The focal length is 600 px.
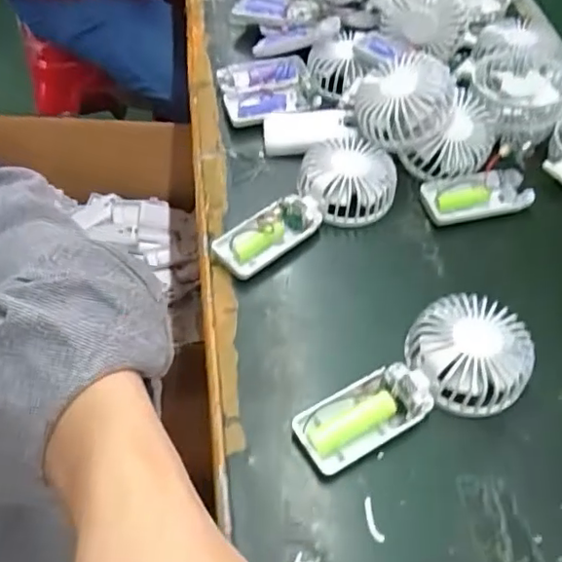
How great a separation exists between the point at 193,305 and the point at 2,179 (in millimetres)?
583

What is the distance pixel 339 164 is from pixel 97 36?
0.645m

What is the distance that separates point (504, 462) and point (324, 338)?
0.495 ft

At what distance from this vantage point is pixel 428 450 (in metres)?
0.406

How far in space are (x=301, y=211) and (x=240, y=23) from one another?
0.299 metres

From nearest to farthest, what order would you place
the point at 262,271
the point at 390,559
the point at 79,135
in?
the point at 390,559, the point at 262,271, the point at 79,135

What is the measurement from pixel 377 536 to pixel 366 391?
95 mm

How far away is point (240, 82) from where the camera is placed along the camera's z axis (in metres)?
0.623

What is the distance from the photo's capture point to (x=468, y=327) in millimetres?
428

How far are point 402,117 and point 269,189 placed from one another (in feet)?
0.430

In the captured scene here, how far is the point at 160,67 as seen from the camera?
3.214 feet

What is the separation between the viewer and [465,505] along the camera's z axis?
38.8cm

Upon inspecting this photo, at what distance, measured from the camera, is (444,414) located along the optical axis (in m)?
0.422

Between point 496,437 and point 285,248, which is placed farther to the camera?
point 285,248

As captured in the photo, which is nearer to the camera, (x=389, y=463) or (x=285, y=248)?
(x=389, y=463)

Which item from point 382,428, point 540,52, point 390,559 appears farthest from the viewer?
point 540,52

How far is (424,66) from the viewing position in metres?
0.530

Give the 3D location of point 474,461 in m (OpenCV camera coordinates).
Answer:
(0.131, 0.122, 0.404)

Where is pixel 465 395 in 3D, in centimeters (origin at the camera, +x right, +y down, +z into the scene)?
(12.8, 8.0, 41.7)

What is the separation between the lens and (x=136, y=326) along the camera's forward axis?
0.802 feet

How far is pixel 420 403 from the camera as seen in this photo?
1.356 feet

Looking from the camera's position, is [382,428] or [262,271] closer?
[382,428]

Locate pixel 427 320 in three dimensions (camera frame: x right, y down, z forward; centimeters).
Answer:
(10.6, 2.9, 43.5)
